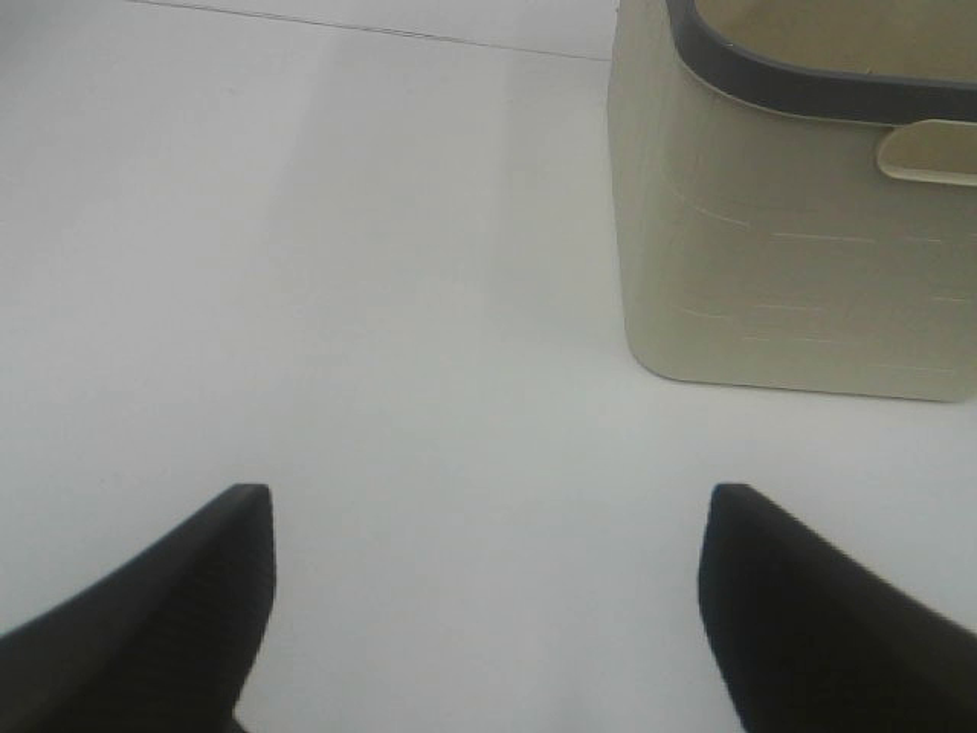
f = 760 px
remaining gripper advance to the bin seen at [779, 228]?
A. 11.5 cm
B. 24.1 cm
B
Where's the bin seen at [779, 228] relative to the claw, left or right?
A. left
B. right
B
